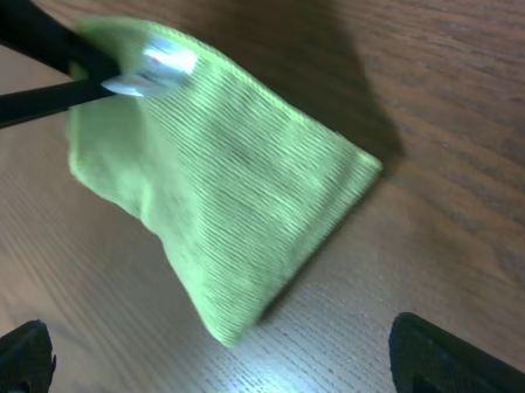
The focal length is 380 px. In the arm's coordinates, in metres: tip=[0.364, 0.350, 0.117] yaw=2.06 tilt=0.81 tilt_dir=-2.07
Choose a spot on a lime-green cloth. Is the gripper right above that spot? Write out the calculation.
Lime-green cloth: pixel (236, 177)
Going straight down, the gripper lands at: (331, 320)
Offset right in the picture ≈ -0.026 m
Offset up in the picture ≈ 0.067 m
Picture right, in the arm's axes = (cos(yaw), sin(yaw)) = (cos(2.06), sin(2.06)) = (-0.470, 0.883)
Picture up, in the arm's axes = (-sin(yaw), cos(yaw)) = (-0.883, -0.470)
Move = offset right × picture right + offset up × picture up = -0.026 × (-0.470, 0.883) + 0.067 × (-0.883, -0.470) = (-0.047, -0.054) m
New position = tip + move = (0.364, 0.350) + (-0.047, -0.054) = (0.317, 0.296) m
Distance to move = √((-0.047)² + (-0.054)²) = 0.072 m
Lined up (within 0.02 m)? 0.072 ≥ 0.02, so no
